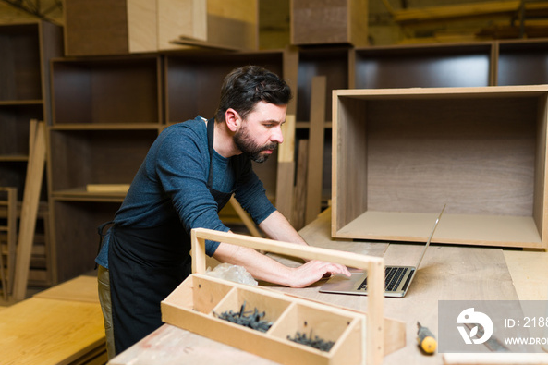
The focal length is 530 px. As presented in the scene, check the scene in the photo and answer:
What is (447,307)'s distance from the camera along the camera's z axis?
1.15 m

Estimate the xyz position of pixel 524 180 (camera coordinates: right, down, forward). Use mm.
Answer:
(979, -7, 2036)

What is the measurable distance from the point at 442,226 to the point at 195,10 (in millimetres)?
2305

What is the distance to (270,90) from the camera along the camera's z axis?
160 centimetres

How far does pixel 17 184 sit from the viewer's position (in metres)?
4.58

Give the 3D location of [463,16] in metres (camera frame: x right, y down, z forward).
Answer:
(1.73, -1.52, 4.81)

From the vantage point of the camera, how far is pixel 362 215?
215 centimetres

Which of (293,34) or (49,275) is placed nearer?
(293,34)

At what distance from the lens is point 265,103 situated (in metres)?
1.61

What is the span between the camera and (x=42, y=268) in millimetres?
4274

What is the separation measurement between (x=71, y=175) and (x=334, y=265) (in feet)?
11.2

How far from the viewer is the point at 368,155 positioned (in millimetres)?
2249

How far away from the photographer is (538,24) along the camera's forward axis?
4.04m

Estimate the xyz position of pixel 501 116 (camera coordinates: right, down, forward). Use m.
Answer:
(0.89, -0.26, 2.04)

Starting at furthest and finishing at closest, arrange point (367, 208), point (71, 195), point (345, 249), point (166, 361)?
point (71, 195) > point (367, 208) > point (345, 249) > point (166, 361)

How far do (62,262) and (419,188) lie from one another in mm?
3103

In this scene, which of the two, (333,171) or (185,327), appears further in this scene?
(333,171)

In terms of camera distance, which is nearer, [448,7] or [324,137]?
[324,137]

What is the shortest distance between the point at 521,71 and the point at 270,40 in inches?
246

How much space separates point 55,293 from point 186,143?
1.89 metres

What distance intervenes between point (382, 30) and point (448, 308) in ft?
28.3

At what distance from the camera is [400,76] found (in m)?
3.70

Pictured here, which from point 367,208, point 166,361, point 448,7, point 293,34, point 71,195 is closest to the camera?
point 166,361
